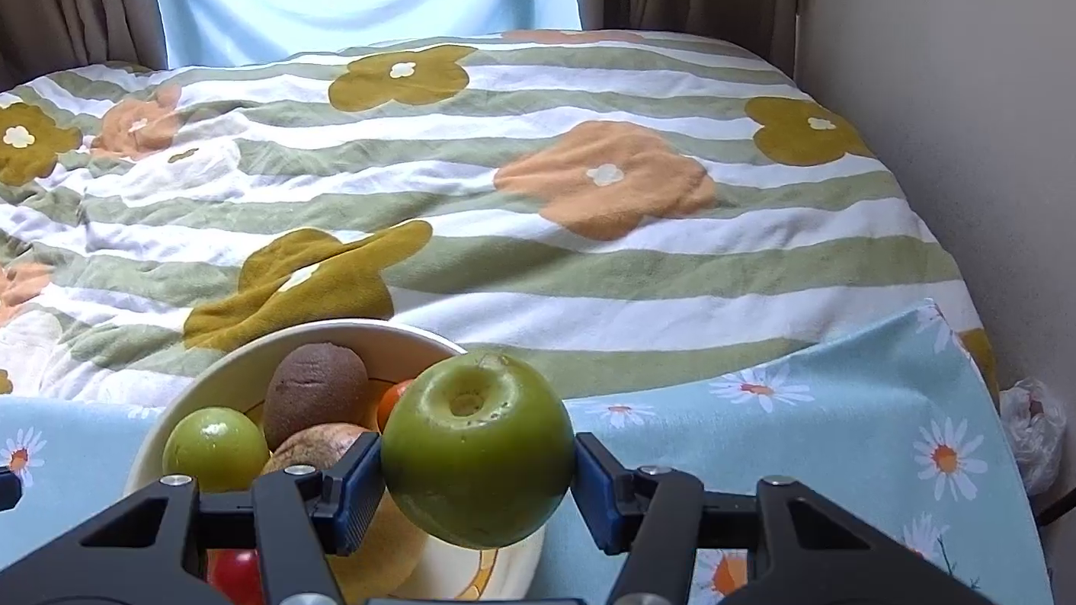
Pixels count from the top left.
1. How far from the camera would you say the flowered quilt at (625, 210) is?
66.0 cm
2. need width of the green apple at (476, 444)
4.3 cm
